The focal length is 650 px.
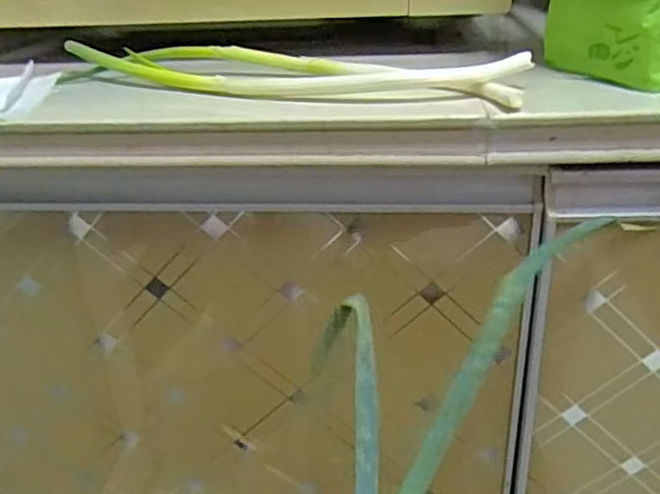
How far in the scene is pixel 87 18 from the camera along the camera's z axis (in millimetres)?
599

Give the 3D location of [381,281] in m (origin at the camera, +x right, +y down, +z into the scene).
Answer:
(0.055, 0.037, 0.694)

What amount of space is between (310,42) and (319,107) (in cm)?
21.6

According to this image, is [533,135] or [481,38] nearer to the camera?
[533,135]

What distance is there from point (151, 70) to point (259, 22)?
7.46 inches

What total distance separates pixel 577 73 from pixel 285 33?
0.30m

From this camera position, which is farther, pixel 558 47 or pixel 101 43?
pixel 101 43

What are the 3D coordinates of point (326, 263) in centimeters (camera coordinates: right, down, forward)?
(-0.4, 1.8, 70.1)

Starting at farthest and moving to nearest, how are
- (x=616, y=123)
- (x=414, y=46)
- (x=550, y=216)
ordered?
1. (x=414, y=46)
2. (x=550, y=216)
3. (x=616, y=123)

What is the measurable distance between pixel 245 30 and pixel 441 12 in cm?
19.1

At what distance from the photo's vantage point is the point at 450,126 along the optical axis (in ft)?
1.30

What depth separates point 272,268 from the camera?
91.8cm

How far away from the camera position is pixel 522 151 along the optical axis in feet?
1.31

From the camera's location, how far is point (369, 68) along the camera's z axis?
469 millimetres

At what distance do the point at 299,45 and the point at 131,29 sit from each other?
0.522 ft

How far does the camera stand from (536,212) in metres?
0.44

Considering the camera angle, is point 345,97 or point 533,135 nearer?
point 533,135

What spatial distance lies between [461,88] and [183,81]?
0.637 ft

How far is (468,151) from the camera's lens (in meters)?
0.40

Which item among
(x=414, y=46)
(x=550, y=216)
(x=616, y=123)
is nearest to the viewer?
(x=616, y=123)

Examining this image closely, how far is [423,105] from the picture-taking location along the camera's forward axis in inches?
17.23

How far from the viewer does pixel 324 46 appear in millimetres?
640

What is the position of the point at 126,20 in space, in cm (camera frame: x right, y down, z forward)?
(-19.1, -21.3, 61.0)
